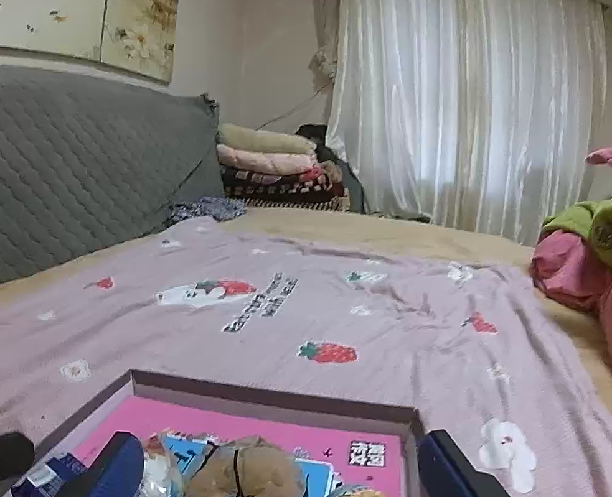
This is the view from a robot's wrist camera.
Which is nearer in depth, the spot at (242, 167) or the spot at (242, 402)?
The spot at (242, 402)
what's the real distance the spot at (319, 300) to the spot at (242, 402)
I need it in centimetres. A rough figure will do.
32 cm
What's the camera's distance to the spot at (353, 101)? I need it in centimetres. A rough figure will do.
264 cm
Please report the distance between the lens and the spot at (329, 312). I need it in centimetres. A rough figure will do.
60 cm
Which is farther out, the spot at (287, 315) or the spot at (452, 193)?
The spot at (452, 193)
